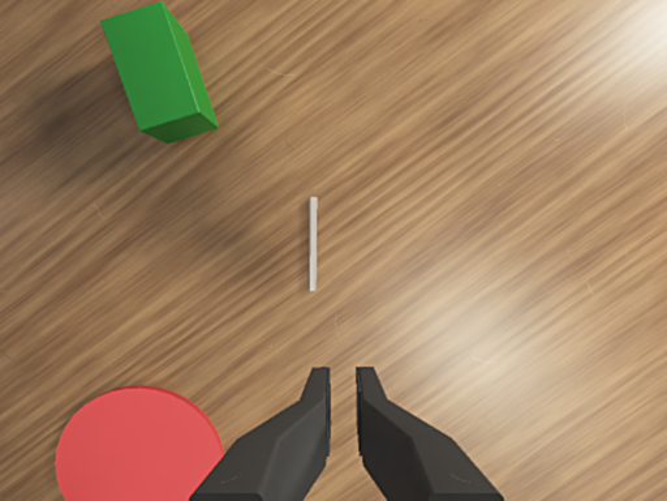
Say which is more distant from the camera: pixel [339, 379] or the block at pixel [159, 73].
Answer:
Pixel [339, 379].
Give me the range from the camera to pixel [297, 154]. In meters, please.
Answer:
0.207 m.
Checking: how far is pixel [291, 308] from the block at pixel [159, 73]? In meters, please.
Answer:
0.138 m.
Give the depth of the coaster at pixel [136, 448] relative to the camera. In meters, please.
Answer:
0.218 m.
